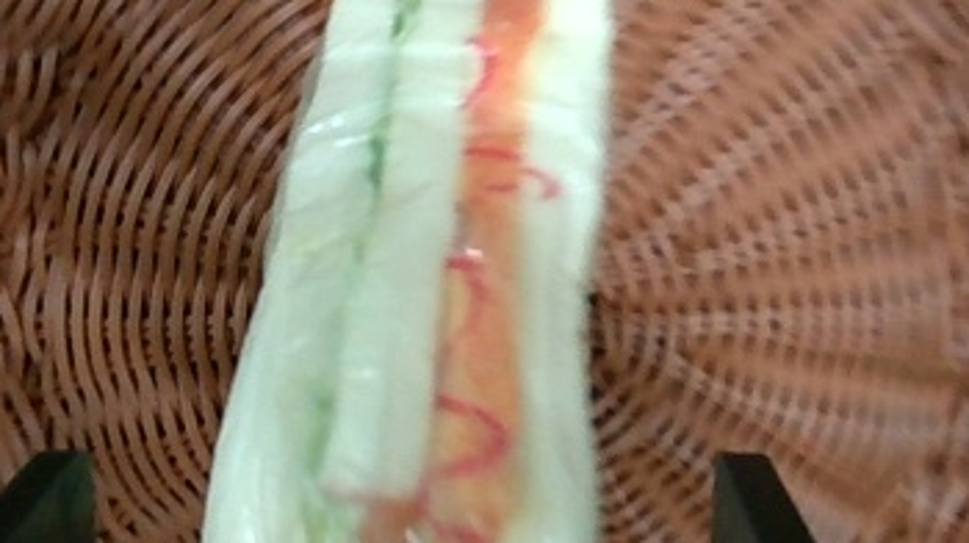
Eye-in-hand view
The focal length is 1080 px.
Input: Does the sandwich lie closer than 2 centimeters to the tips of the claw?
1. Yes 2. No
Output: 2
